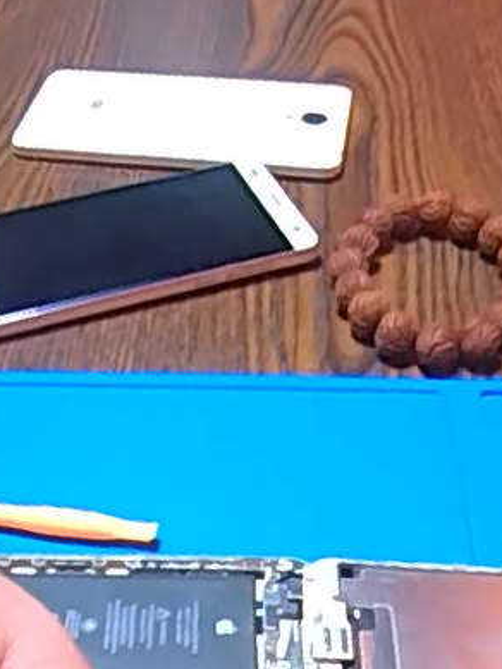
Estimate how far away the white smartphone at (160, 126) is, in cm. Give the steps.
Edge pixels: (26, 108), (350, 130)
Real size across the view ≈ 15.2 cm
Size in pixels = sqrt((350 - 26)^2 + (130 - 108)^2) = 325 px
Focal length ≈ 980 px
Distance = focal length * real size / size in pixels = 980 * 15.2 / 325 = 45.8 cm
